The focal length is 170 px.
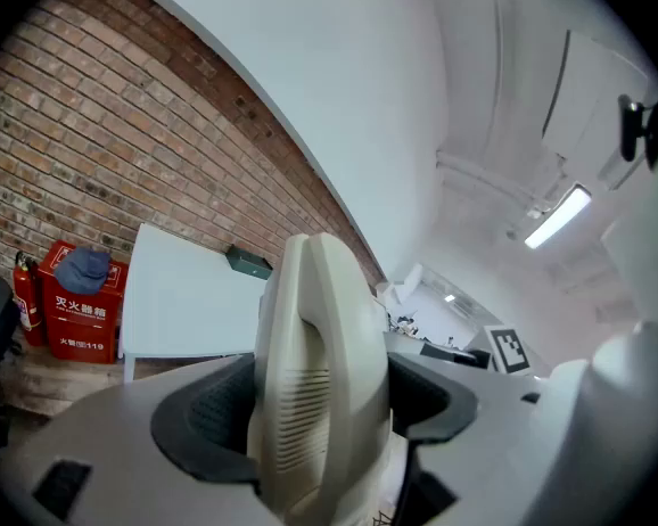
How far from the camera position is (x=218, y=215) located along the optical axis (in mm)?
734

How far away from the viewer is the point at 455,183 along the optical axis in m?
2.175

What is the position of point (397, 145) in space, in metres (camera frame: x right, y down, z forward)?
(0.518, -0.885, 1.118)

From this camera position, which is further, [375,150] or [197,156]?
[375,150]

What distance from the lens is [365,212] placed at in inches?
52.63

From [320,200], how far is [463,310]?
6.368m

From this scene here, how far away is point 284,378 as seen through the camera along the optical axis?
0.081 metres

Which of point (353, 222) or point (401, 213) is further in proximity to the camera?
point (401, 213)

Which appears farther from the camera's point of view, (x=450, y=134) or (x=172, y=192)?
(x=450, y=134)

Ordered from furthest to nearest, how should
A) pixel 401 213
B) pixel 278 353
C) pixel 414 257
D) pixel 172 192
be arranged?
pixel 414 257, pixel 401 213, pixel 172 192, pixel 278 353

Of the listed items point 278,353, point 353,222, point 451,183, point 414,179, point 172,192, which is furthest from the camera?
point 451,183

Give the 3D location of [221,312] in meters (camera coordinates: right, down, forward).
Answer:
(-0.370, 0.168, 0.517)

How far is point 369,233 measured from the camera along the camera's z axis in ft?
5.184

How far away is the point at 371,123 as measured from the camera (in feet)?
2.790

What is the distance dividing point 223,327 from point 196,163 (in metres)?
0.657

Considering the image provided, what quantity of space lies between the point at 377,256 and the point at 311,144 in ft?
5.086

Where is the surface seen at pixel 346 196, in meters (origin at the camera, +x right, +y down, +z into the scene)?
(0.116, -0.433, 1.083)

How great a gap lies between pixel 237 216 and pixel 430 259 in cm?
343.0

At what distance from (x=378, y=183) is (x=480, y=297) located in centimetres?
306.8

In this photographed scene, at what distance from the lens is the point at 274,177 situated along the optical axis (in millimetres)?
835

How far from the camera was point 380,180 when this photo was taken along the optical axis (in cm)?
122.2

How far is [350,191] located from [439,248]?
9.528ft

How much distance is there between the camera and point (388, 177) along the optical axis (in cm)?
126.9
